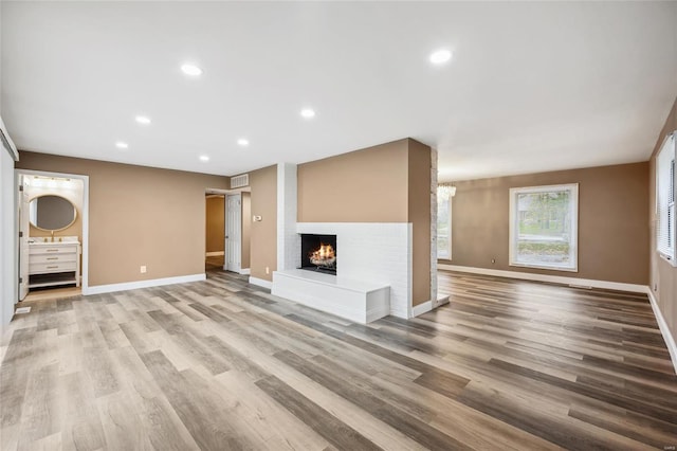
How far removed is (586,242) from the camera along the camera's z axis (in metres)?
6.11

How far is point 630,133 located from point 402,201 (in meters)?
3.07

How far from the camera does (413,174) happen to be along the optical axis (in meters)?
4.12

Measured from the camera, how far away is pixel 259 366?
269 centimetres

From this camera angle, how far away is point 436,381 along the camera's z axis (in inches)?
95.5

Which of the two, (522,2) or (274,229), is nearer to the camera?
(522,2)

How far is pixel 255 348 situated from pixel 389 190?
2654 mm

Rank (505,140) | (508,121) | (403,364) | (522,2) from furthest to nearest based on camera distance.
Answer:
(505,140), (508,121), (403,364), (522,2)

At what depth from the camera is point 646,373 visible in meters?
2.56

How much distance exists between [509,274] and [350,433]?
662 centimetres

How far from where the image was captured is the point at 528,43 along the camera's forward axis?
1929 mm

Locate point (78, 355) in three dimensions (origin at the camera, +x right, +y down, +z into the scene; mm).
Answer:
(-2563, 1279, 2916)

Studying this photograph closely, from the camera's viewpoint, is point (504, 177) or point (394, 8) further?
point (504, 177)

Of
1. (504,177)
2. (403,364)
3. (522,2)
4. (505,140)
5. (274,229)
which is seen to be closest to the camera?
(522,2)

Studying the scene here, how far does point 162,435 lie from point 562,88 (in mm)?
3979

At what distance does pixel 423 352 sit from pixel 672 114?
136 inches

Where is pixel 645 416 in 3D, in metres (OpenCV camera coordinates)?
(2.07, 1.29, 1.99)

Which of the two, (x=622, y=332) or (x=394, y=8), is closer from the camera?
(x=394, y=8)

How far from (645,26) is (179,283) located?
739cm

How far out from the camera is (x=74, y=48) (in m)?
2.00

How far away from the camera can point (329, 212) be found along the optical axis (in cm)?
510

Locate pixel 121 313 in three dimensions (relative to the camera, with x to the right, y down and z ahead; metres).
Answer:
(-3.13, 1.27, 4.25)

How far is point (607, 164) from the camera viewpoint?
5820 millimetres
